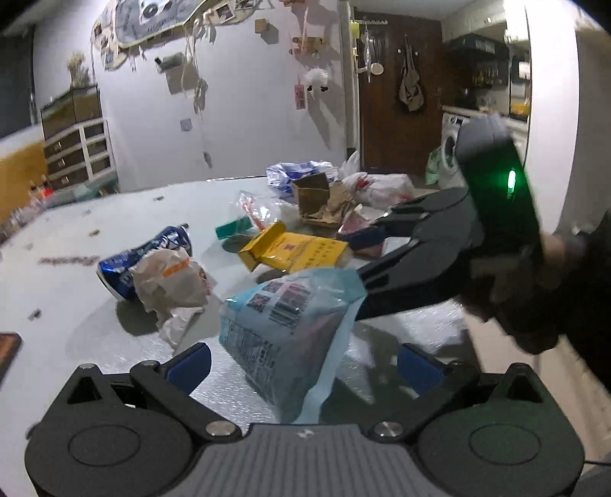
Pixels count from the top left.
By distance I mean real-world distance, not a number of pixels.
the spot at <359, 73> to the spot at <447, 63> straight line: 3 feet
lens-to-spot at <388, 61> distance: 7 feet
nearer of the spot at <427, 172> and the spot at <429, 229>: the spot at <429, 229>
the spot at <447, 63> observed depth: 7 feet
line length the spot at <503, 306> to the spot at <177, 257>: 1 foot
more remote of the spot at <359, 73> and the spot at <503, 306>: the spot at <359, 73>
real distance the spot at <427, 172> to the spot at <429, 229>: 10 feet
